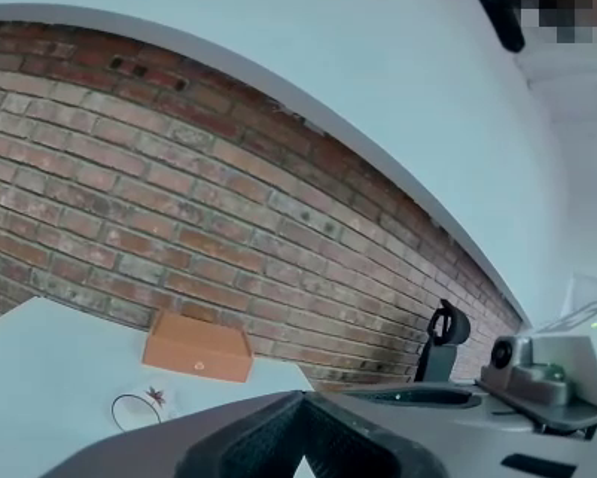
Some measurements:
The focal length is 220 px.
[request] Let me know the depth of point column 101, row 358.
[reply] That's 12.2 in.
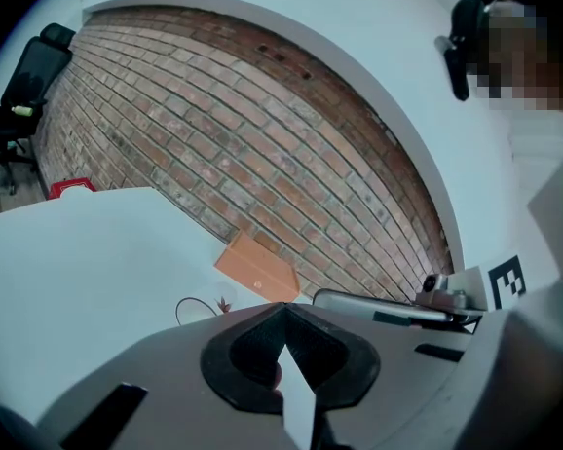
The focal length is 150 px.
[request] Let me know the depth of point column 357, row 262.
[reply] That's 20.8 in.
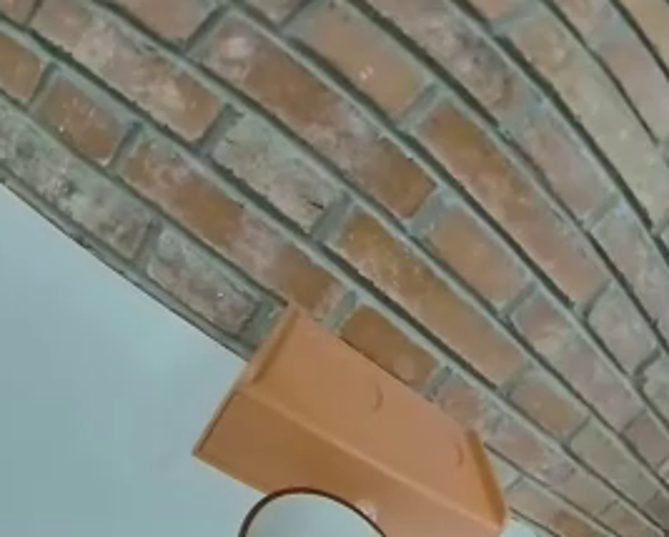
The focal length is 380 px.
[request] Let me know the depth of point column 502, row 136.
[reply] That's 11.9 in.
